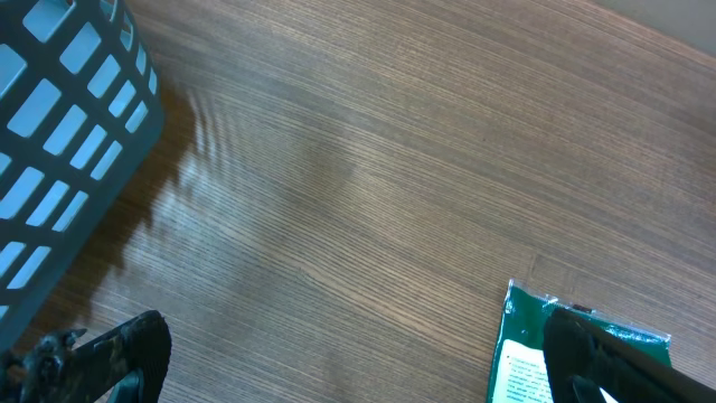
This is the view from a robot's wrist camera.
Q1. To reach where the large dark green packet located at (528, 308) sits, must the basket located at (81, 108) move closer to the camera or farther from the camera?
A1. farther

Q2. are your jaws right of the large dark green packet located at (528, 308)?
A2. no

Q3. So in this shot, is the basket located at (81, 108) right or left of the large dark green packet located at (528, 308)?
A3. left

Q4. For reaching the large dark green packet located at (528, 308), does the basket located at (81, 108) go up or down in the picture?
A4. down

